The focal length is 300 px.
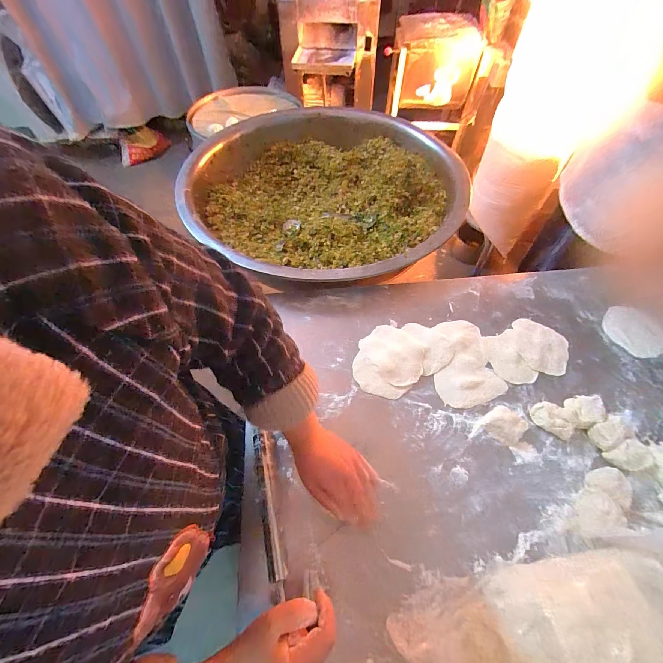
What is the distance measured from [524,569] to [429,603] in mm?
127

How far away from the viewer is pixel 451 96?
1.91 m

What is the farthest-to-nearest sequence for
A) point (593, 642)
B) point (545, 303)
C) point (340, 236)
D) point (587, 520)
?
point (340, 236) > point (545, 303) > point (587, 520) > point (593, 642)

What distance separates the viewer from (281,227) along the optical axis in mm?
832

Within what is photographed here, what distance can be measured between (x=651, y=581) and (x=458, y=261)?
5.199 ft

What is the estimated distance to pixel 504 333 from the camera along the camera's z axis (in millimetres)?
586

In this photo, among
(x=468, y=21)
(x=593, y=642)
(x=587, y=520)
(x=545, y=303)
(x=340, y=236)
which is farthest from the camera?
(x=468, y=21)

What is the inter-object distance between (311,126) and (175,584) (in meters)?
1.14

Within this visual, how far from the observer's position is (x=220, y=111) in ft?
5.02

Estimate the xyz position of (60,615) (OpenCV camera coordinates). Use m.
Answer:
(-0.123, 0.128, 0.134)

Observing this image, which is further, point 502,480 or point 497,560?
point 502,480

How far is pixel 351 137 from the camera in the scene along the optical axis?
3.352ft

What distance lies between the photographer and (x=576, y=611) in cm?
31.7

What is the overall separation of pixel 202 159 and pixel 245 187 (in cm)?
12.9

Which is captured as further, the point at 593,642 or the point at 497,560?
the point at 497,560

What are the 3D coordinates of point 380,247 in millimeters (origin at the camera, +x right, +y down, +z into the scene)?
(119, -203, 717)

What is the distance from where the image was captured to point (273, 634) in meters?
0.29

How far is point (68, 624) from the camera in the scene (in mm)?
139

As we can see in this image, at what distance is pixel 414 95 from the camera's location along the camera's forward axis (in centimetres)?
197.2

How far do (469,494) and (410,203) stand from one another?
727 mm

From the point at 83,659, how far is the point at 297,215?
0.88 metres

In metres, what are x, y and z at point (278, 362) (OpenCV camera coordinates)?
(-0.066, 0.037, 0.364)
